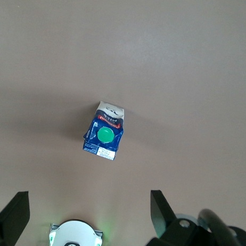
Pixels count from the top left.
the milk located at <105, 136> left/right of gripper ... right
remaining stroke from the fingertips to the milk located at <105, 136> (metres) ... 0.266
